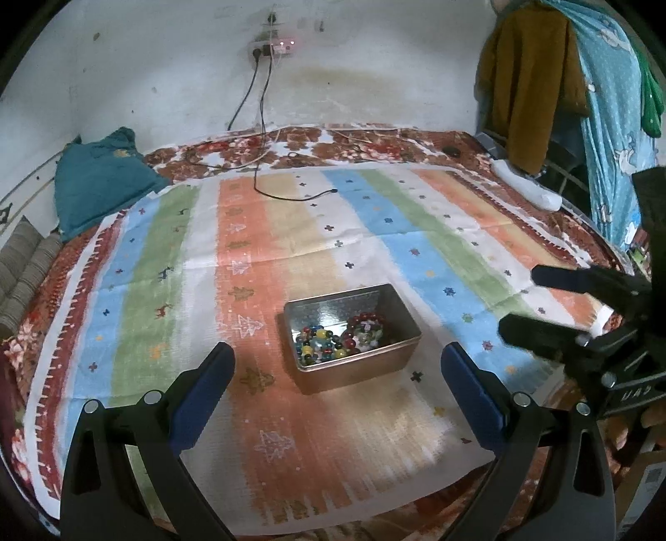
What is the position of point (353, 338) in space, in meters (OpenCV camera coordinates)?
(0.022, 0.084, 0.331)

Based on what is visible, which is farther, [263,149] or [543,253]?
[263,149]

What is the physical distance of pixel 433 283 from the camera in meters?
0.43

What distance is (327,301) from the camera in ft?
1.02

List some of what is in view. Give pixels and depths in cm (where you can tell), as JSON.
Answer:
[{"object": "dark red bead bracelet", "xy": [350, 343]}, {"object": "wall socket", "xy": [273, 43]}, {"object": "multicoloured bead bracelet", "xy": [317, 342]}, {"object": "black charging cable", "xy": [291, 199]}, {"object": "striped cloth", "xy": [257, 258], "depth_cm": 44.1}, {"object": "teal cushion", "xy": [100, 174]}]

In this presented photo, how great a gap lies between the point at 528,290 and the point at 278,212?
1.911ft

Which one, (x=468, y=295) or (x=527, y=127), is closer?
(x=468, y=295)

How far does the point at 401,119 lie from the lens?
3.511 feet

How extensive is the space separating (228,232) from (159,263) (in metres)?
0.16

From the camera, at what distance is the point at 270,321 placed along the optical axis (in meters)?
0.34

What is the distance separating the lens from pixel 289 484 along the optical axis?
18.3 centimetres

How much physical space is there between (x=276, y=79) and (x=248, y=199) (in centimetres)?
64.3

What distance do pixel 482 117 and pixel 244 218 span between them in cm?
142.6

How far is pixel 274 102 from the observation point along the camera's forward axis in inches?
34.19

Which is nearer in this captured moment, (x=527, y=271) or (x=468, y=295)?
(x=468, y=295)

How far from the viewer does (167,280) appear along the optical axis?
0.37 meters

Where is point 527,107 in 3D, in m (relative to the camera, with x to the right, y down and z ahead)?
(0.867, -0.766, 0.731)

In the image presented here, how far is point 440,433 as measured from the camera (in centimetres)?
22.7
